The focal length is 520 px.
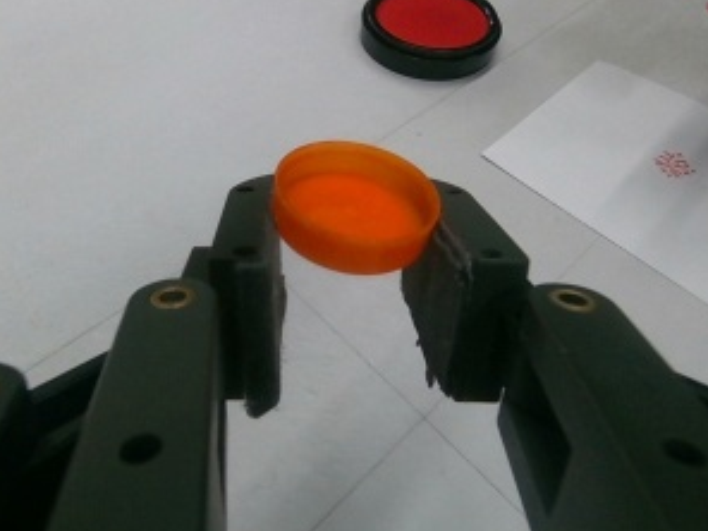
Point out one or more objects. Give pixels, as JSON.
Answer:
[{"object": "shallow orange cap", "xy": [355, 206]}]

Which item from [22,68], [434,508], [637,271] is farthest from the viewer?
[22,68]

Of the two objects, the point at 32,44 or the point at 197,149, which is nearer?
the point at 197,149

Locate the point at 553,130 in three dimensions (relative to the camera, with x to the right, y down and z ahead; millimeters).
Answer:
(89, -60, 241)

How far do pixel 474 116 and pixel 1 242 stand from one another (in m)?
0.202

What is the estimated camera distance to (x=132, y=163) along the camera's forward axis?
0.672 ft

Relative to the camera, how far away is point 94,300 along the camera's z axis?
0.552 feet

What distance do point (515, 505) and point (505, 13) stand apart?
0.255 metres

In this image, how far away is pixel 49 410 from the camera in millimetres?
63

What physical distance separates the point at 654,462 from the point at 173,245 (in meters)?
0.166

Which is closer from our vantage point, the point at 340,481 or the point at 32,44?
the point at 340,481

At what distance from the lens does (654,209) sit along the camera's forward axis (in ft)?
0.718

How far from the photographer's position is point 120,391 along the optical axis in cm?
5.5

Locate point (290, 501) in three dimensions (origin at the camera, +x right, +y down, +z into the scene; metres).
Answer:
(-0.018, 0.065, 0.141)

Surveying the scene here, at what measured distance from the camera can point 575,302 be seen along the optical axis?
79 mm

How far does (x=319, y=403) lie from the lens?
0.518 feet

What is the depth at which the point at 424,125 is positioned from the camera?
23.5 centimetres

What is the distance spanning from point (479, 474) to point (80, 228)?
15.9 cm
